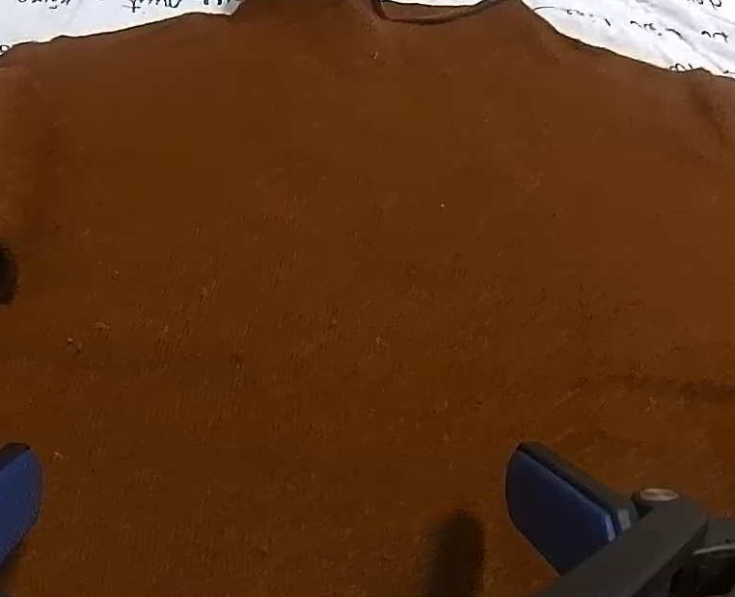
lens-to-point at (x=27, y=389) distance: 0.183 m
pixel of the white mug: Not found
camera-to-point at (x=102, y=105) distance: 0.290 m
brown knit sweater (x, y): (x=333, y=215)
